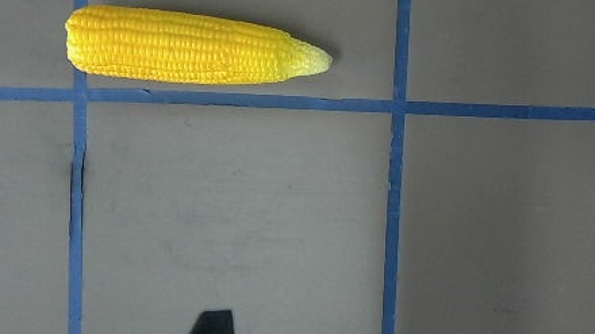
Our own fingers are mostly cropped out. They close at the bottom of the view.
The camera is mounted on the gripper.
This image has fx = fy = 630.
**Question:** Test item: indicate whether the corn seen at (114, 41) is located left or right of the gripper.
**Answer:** left

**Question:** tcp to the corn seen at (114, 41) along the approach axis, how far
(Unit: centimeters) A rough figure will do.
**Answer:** 27

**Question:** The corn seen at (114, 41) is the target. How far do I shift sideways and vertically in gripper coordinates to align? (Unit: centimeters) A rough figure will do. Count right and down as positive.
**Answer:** [-19, -7]

